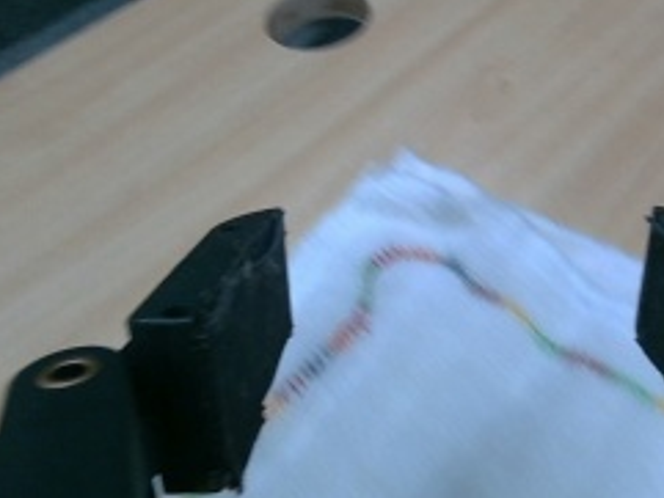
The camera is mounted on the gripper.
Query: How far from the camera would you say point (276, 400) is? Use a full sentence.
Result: Point (276, 400) has a depth from the camera of 183 millimetres.
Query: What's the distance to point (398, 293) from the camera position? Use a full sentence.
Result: The depth of point (398, 293) is 196 millimetres.
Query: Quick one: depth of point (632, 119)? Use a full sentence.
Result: From where the picture was taken, point (632, 119) is about 220 millimetres away.
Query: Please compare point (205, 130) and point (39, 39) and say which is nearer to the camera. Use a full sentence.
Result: Out of point (205, 130) and point (39, 39), closest to the camera is point (205, 130).
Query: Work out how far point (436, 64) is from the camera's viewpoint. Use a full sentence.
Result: From the viewpoint of this photo, point (436, 64) is 257 millimetres away.
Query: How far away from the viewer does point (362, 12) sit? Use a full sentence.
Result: The range from the camera to point (362, 12) is 294 millimetres.
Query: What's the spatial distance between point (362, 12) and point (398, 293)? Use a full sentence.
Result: The distance separating point (362, 12) and point (398, 293) is roughly 163 millimetres.
